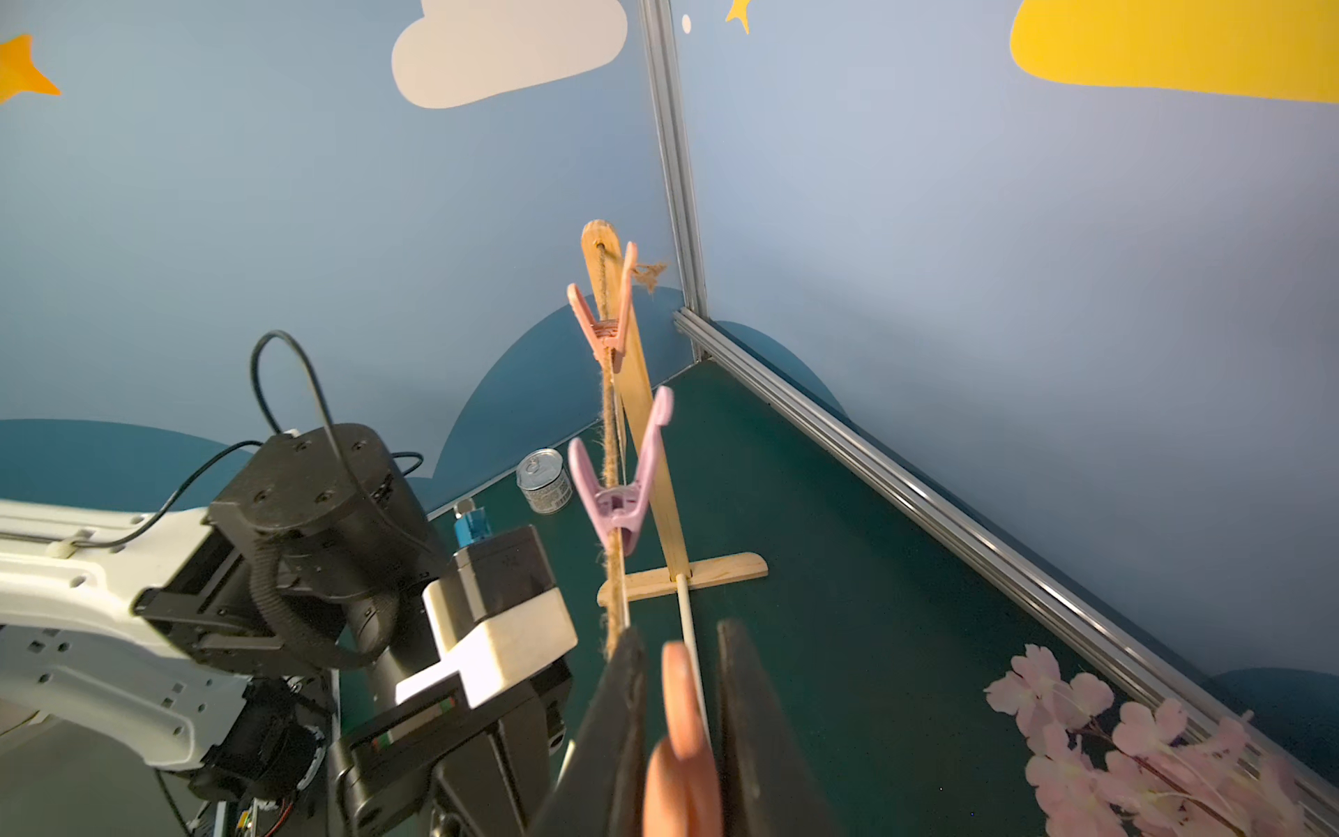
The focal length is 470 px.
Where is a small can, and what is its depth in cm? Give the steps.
Position in the image: (541, 475)
Edge pixels: (533, 452), (554, 512)
Size in the image = sqrt((554 - 533)**2 + (512 - 452)**2) = 64 px
Actual size ~ 9.5 cm
Depth = focal length * actual size / size in the image = 470 * 9.5 / 64 = 69.8 cm
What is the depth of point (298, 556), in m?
0.211
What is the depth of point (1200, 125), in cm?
29.3
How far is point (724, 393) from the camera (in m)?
0.852
